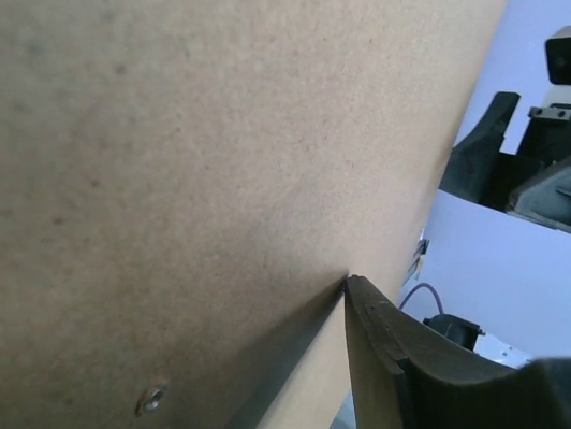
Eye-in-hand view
Along the depth axis, point x=220, y=390 lies beyond point x=208, y=48 by 3.5 centimeters.
Depth comparison of point x=471, y=220 and point x=185, y=212: the farther is point x=471, y=220.
Point x=311, y=277 lies at roughly 10.6 centimeters from the camera.
Of point x=447, y=253 and point x=149, y=418, the more remote from the camera is point x=447, y=253.
